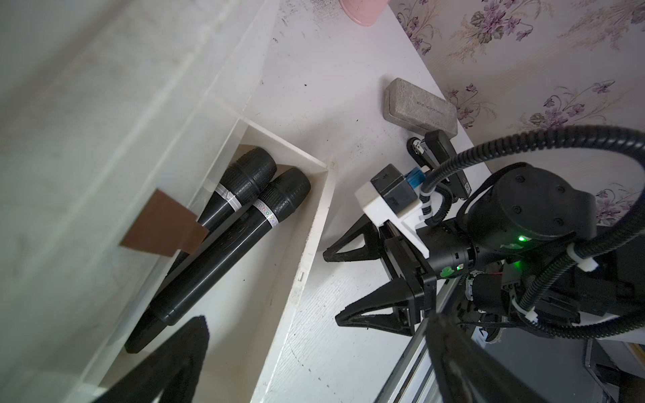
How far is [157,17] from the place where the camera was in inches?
2.32

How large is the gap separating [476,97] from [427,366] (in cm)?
55.3

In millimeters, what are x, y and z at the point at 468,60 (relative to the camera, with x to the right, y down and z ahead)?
(339, -295, 514)

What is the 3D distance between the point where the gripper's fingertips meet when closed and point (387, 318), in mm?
159

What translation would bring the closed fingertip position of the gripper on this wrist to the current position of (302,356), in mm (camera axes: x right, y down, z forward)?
(-22, 142, 200)

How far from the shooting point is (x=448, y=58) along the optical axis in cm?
53.7

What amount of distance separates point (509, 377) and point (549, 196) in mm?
189

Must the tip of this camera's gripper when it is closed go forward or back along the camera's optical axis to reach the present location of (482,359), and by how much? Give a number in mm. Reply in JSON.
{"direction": "back", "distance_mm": 27}

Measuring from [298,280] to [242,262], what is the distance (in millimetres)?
95

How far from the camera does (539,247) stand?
0.624 ft

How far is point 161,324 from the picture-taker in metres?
0.215

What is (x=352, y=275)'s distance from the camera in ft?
1.128

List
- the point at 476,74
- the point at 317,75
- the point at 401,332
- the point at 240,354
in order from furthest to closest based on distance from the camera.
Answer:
the point at 476,74 → the point at 317,75 → the point at 240,354 → the point at 401,332

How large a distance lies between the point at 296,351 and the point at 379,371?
14.0cm

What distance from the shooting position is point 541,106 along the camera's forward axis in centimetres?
47.6

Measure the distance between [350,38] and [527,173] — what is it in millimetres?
373

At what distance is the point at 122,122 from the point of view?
2.39 inches

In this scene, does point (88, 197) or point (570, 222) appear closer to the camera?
point (88, 197)

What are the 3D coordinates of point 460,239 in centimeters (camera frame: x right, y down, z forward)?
(15.0, 4.1, 24.1)

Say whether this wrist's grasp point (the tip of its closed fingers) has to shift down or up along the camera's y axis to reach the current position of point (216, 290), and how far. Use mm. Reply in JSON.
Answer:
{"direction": "down", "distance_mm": 50}

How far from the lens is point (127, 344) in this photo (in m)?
0.208

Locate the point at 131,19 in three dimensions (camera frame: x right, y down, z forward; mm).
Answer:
(-46, -41, 55)

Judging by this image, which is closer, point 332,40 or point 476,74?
point 332,40

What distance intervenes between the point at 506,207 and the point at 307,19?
0.406 meters

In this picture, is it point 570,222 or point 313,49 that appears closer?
point 570,222

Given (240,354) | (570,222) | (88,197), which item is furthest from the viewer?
(240,354)

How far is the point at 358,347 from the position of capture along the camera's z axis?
329 mm
